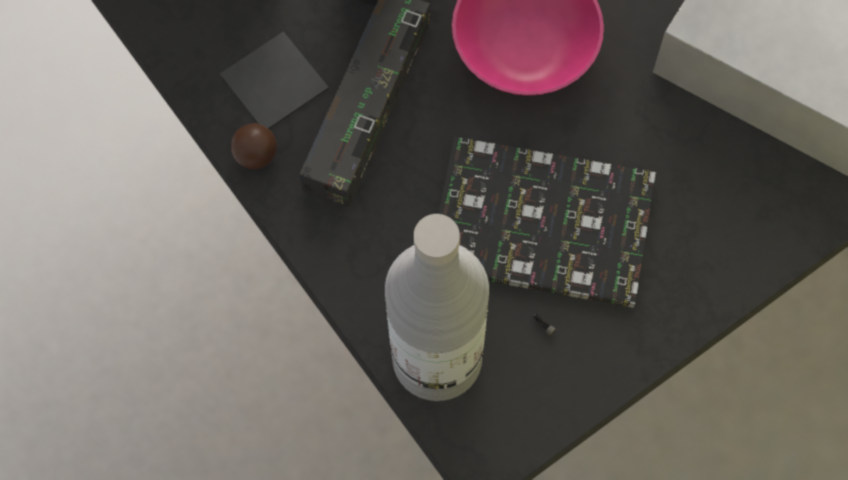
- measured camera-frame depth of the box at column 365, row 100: 4.3 ft
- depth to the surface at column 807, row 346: 6.2 ft
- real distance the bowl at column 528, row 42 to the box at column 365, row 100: 0.5 ft
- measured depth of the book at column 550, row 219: 4.2 ft
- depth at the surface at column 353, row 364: 6.2 ft
